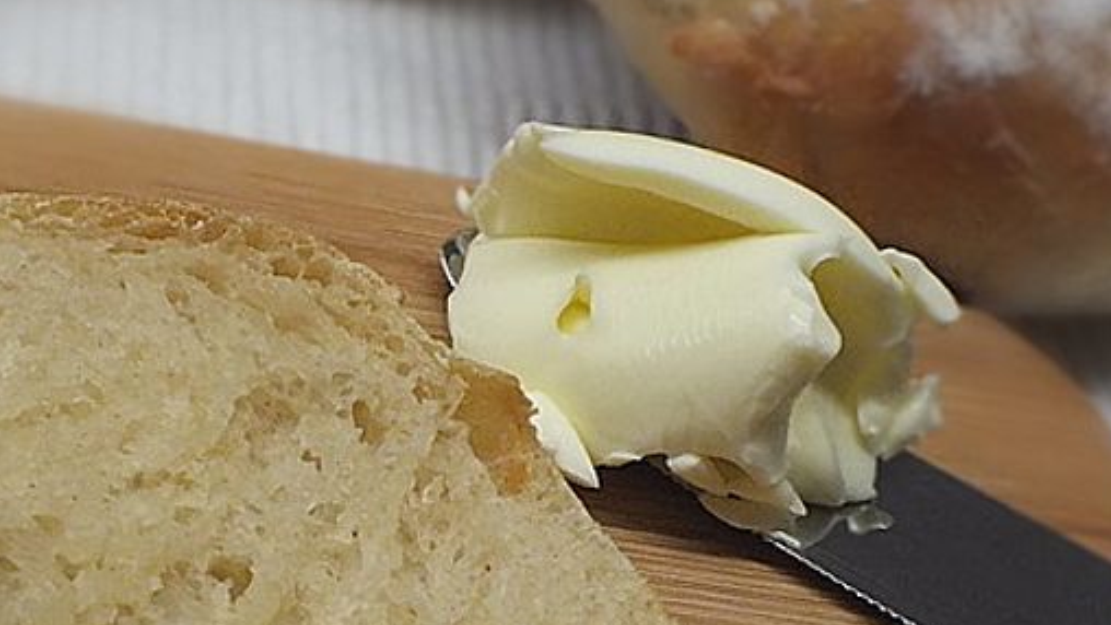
[request] Guess how far the yellow butter at (x=696, y=317) is from the lens. [millimeters]
[reply] About 281 millimetres.
[request] Next: overall length of the yellow butter at (x=696, y=317). [millimeters]
[reply] around 47 millimetres
